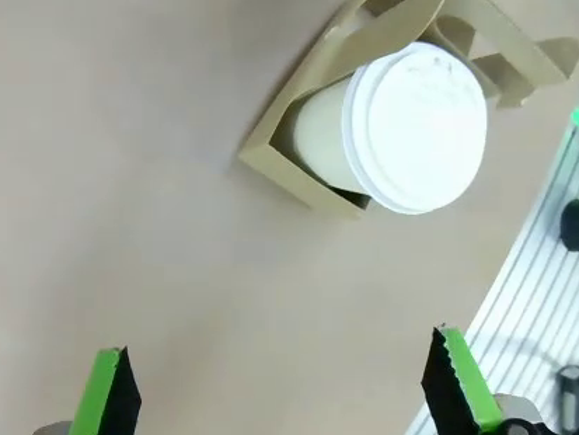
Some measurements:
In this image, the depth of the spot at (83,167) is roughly 14.5 inches.
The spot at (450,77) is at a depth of 10.2 inches.
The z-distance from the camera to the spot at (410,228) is 17.9 inches.
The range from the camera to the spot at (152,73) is 15.0 inches.
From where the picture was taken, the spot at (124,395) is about 4.8 inches away.
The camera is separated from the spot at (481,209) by 18.9 inches.
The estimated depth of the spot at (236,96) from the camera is 15.8 inches.
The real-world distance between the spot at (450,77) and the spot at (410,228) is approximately 8.4 inches.
